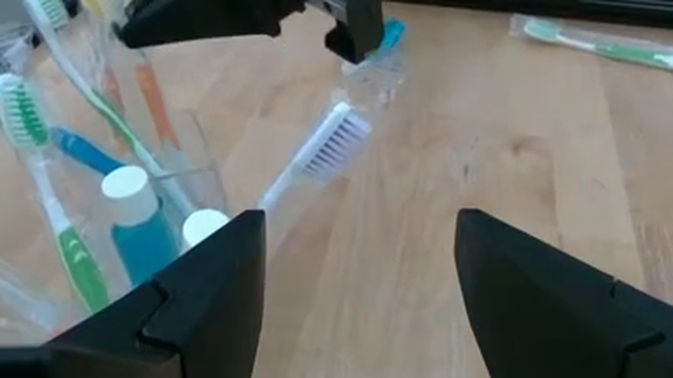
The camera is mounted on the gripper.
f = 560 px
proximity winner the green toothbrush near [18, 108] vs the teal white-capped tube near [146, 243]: the green toothbrush
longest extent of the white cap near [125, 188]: 2.9 centimetres
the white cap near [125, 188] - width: 2.0 centimetres
